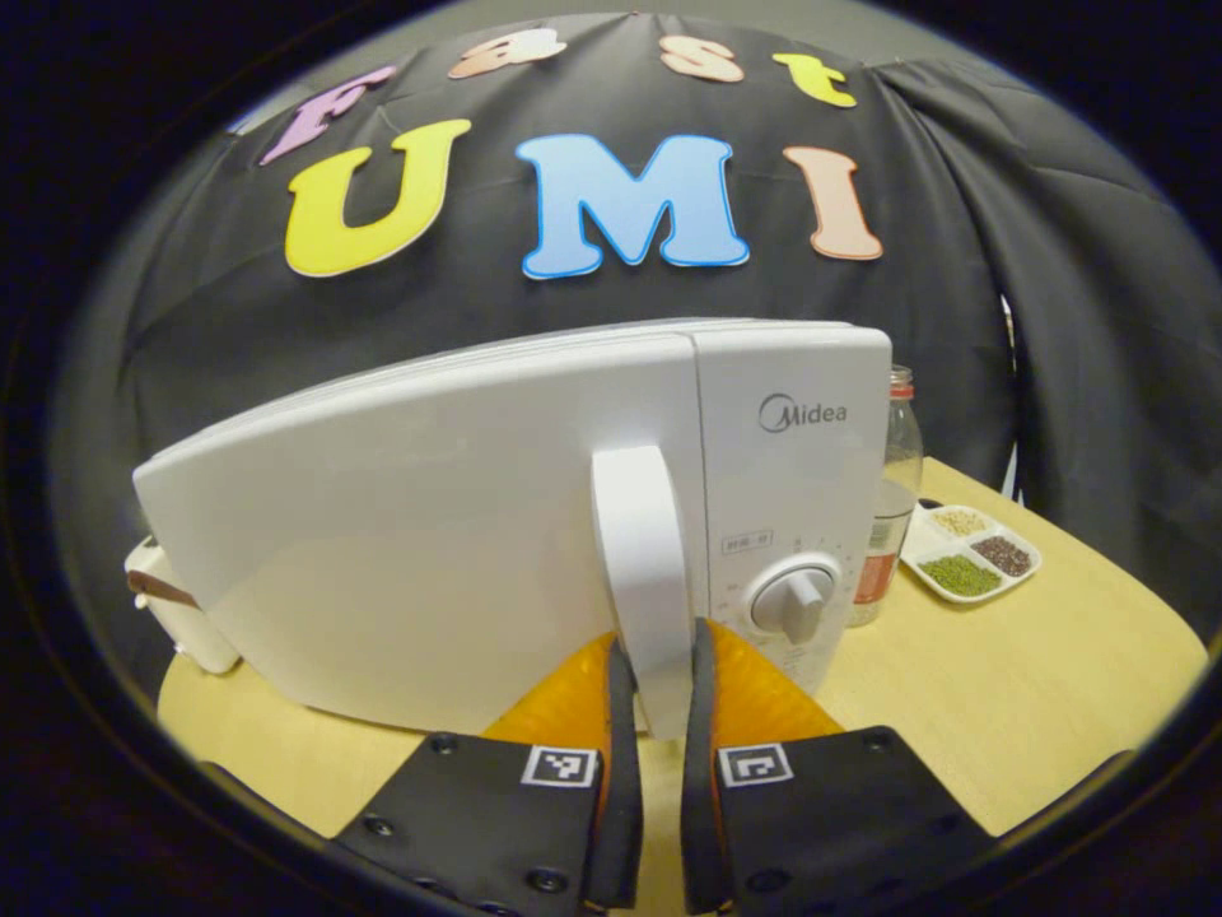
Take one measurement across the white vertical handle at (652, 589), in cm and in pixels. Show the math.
Actual size ≈ 2.0 cm
Opposite edges: (612, 598), (687, 583)
Apparent size = √((687 − 612)² + (598 − 583)²) = 76 px
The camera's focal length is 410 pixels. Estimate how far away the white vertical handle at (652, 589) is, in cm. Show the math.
Distance = focal length × actual size ÷ apparent size = 410 × 2.0 ÷ 76 = 10.8 cm
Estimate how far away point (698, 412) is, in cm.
11.8
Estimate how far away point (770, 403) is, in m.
0.122
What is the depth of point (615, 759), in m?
0.067
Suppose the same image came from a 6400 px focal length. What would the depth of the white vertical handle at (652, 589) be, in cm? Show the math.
Distance = focal length × actual size ÷ apparent size = 6400 × 2.0 ÷ 76 = 168.4 cm
